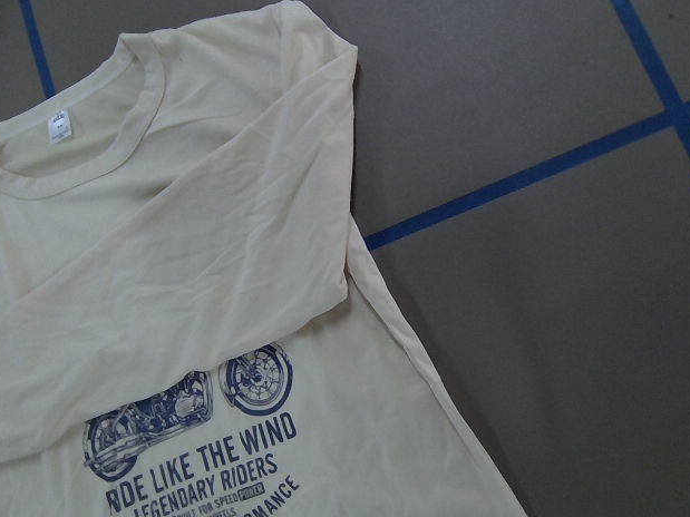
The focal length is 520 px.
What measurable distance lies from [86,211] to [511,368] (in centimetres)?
32.6

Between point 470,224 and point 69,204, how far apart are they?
30.3 centimetres

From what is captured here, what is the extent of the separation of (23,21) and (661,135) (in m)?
0.488

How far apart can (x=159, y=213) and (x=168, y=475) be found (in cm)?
18.4

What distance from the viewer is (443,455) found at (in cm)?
31.4

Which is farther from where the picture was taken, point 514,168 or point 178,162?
point 178,162

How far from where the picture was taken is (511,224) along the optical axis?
0.318 meters

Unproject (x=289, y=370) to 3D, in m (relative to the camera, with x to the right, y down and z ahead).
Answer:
(-0.037, 0.075, 0.346)

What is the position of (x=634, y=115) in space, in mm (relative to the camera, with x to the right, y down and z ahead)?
(173, -86, 305)

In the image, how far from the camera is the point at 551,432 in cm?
30.2

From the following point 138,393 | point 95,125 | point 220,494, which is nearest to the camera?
point 220,494

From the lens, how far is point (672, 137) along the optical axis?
0.299 m

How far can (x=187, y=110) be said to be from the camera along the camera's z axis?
38.1 cm

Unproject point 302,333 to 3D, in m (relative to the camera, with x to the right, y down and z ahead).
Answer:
(-0.028, 0.050, 0.343)

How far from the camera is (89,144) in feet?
1.316

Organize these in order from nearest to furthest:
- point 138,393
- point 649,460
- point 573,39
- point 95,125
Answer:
1. point 649,460
2. point 573,39
3. point 138,393
4. point 95,125

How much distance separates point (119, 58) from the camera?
40.1cm

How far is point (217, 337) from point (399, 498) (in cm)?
15.7

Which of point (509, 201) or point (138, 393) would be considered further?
point (138, 393)

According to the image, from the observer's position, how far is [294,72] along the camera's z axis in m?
0.354

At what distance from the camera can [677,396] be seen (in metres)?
0.288

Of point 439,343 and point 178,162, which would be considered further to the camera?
point 178,162

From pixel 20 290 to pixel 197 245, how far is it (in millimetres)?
156
